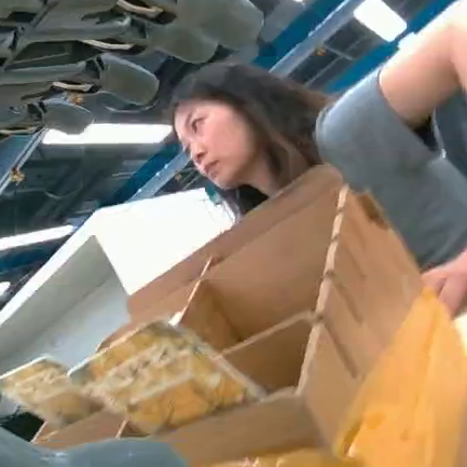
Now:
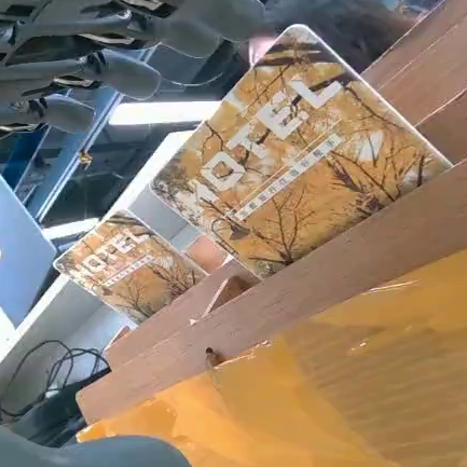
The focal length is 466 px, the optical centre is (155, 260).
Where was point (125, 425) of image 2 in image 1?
out of view
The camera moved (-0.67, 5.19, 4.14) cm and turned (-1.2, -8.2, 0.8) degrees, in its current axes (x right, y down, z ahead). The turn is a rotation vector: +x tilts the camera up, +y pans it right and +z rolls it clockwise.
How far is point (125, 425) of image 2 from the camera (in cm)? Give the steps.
In image 1: out of view, so can't triangulate
Depth ≈ 17.7 cm
